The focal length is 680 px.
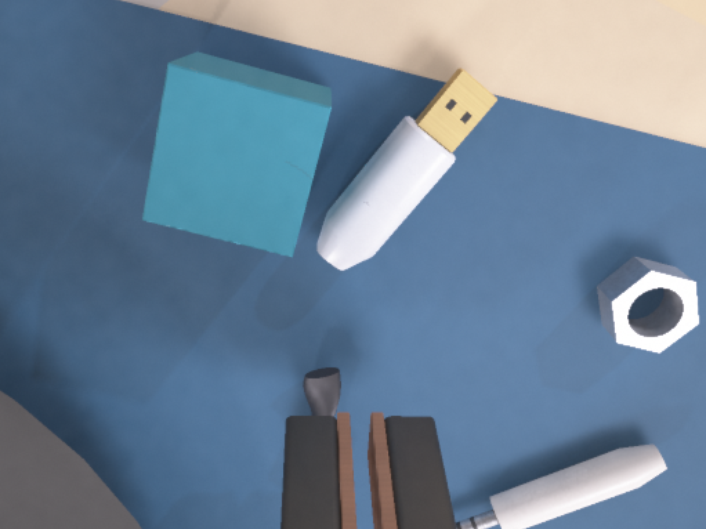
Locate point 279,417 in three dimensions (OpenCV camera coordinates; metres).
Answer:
(-0.017, 0.035, 0.152)

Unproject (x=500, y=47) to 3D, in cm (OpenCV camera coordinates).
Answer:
(2.7, -3.9, 12.6)

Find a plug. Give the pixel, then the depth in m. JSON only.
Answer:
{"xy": [402, 173], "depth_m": 0.120}

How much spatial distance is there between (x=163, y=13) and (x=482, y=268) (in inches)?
3.09

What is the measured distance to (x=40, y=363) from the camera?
0.15 metres

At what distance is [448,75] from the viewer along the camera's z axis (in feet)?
0.42

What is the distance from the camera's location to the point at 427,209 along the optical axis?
136 millimetres

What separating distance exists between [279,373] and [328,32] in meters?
0.07

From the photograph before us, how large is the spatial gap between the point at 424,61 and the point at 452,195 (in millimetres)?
26

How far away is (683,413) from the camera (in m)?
0.15

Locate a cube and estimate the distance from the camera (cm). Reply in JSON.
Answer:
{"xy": [235, 152], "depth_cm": 10.5}

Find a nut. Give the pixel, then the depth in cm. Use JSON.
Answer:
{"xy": [662, 319], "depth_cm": 14.2}

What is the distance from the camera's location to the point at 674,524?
16.7 cm

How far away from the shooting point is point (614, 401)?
15.4 centimetres

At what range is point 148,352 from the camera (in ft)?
0.48

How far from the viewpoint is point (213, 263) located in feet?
0.45

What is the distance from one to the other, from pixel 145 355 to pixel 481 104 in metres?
0.09
